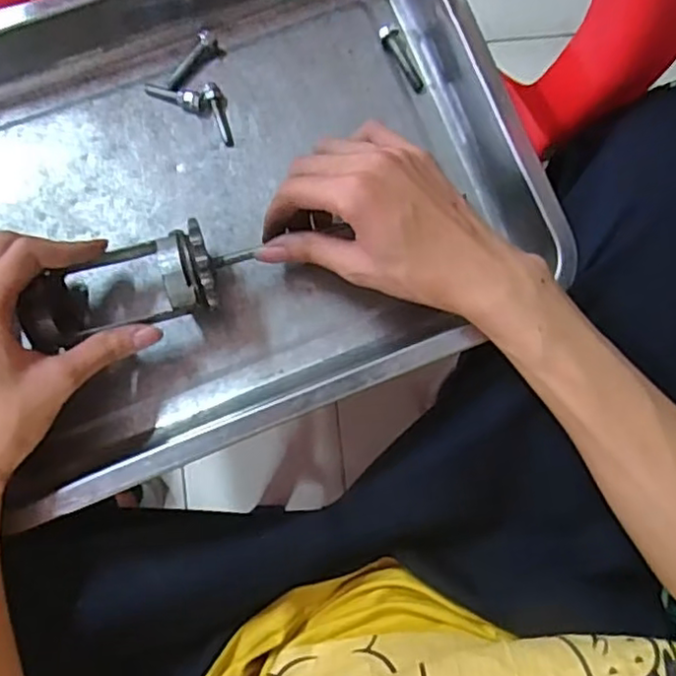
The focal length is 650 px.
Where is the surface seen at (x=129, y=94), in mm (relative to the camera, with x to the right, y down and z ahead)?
(-139, -163, 433)

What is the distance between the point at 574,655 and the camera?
36.6 centimetres

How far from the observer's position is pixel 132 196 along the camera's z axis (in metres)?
0.426

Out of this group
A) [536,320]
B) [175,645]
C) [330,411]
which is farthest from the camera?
[330,411]

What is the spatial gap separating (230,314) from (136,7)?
21.3 cm

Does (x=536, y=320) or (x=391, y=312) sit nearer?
(x=536, y=320)

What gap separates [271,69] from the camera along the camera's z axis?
44.0 cm

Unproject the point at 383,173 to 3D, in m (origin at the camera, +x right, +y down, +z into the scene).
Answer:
(0.024, -0.086, 0.341)

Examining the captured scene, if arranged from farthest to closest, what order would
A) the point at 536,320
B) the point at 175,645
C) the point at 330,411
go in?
1. the point at 330,411
2. the point at 175,645
3. the point at 536,320

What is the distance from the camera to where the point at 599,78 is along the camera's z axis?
0.372 meters

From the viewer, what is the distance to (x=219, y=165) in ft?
1.409

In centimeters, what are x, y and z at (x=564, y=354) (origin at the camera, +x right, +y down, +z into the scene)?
(11.7, 0.8, 33.6)

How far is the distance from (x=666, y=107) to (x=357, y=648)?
358 millimetres

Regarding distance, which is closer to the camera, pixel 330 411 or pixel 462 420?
pixel 462 420

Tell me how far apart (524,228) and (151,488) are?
22.70 inches

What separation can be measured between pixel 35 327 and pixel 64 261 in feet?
0.131

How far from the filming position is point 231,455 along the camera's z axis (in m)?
0.812

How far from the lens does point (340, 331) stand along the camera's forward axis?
417mm

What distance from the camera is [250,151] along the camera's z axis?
0.431 meters

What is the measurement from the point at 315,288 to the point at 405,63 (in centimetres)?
16.6

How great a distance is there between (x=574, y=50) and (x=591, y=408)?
206 mm

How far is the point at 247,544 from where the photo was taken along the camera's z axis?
0.422 metres

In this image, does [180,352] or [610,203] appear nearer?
[610,203]
